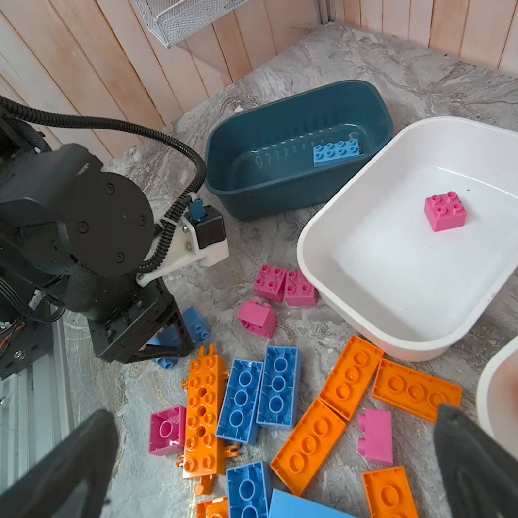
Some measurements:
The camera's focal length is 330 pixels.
Is the orange brick at (393, 509) inside a full-height crop that spans from the image's right edge to the gripper?
Yes.
Would the orange brick at (393, 509) survive a crop that discards everything to the right of the gripper?
No.
